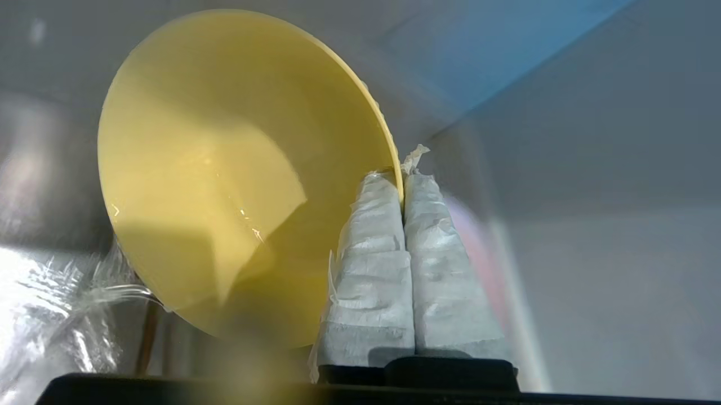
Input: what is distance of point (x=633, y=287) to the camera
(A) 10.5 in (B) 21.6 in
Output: A
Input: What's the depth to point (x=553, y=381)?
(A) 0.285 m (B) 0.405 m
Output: A
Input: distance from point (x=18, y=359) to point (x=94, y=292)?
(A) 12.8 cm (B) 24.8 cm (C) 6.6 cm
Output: C
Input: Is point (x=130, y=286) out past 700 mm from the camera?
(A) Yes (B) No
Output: B
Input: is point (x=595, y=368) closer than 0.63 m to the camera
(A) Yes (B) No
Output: A
